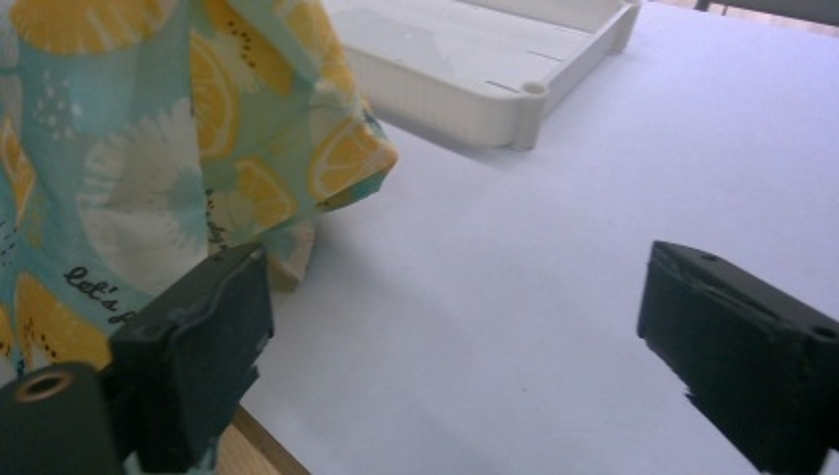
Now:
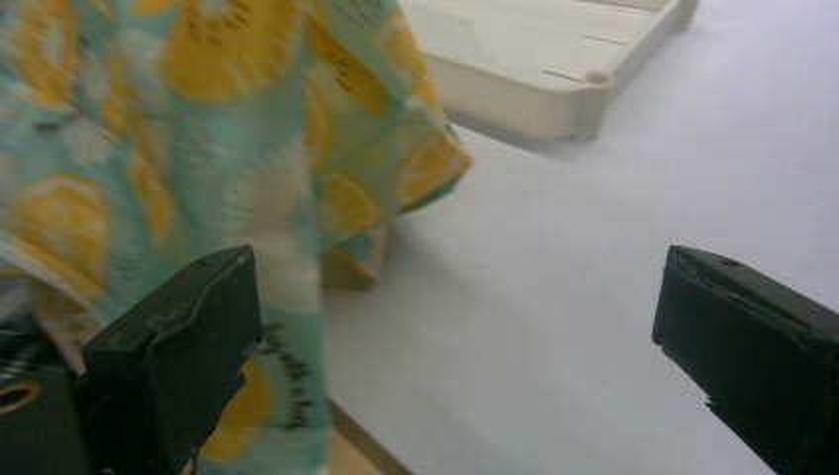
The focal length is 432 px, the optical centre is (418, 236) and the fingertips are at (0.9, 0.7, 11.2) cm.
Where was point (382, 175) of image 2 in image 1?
[296, 164]
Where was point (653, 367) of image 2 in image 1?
[583, 371]
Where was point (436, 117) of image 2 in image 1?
[353, 105]
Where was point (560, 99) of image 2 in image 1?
[498, 107]
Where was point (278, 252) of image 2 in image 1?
[153, 231]
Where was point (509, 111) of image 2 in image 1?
[448, 116]
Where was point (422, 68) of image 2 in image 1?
[337, 51]
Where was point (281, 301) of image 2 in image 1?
[159, 288]
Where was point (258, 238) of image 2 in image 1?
[126, 213]
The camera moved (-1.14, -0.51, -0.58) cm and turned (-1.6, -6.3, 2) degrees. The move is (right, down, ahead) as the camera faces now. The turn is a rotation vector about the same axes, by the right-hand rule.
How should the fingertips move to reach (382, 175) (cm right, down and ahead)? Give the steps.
Match in image 1: (296, 164)
Lens distortion: small
With the camera's turn undone = (296, 164) rotated by (1.6, 6.3, -2) degrees = (343, 157)
Disparity in x = 343 - 382 = -39 px
Pixels from centre = 343 - 418 = -75 px
Depth = (focal length * move right - pixels from centre * move ahead) / disparity = (432 * (-1.14) - (-75) * (-0.58)) / (-39) = (-492.48 - 43.5) / (-39) = -535.98 / (-39) = 13.7 cm
Right of the camera = (x - centre x) * depth / focal length = (382 - 418) * 13.7 / 432 = -1.1 cm
Down from the camera = (y - centre y) * depth / focal length = (175 - 236) * 13.7 / 432 = -1.9 cm
Offset = (right, down, depth) - fingertips = (-1.1, -1.9, 13.7) - (0.9, 0.7, 11.2) = (-2.0, -2.6, 2.5) cm
Between the fingers? no
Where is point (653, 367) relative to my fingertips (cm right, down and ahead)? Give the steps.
Match in image 1: (583, 371)
Lens distortion: small, but the shift is too small to rely on once the turn is undone
Depth ~ 16.9 cm
Right of the camera = (x - centre x) * depth / focal length = (653 - 418) * 16.9 / 432 = 9.2 cm
Down from the camera = (y - centre y) * depth / focal length = (367 - 236) * 16.9 / 432 = 5.1 cm
Offset = (right, down, depth) - fingertips = (9.2, 5.1, 16.9) - (0.9, 0.7, 11.2) = (8.3, 4.4, 5.7) cm
Between the fingers? no
